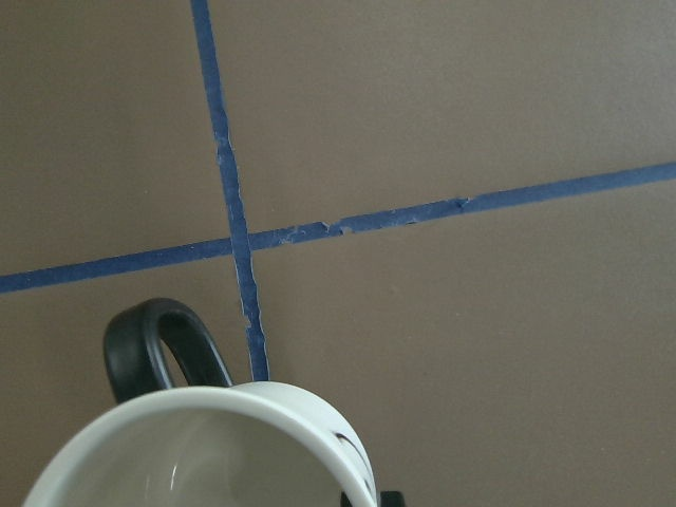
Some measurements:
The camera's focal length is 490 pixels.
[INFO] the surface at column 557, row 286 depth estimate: 277 mm
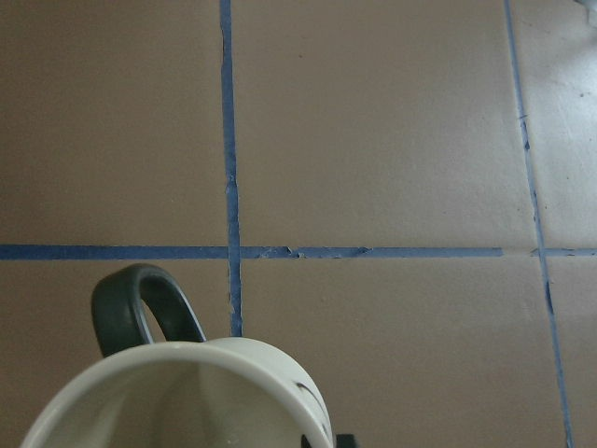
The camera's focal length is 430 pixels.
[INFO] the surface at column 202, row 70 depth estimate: 363 mm
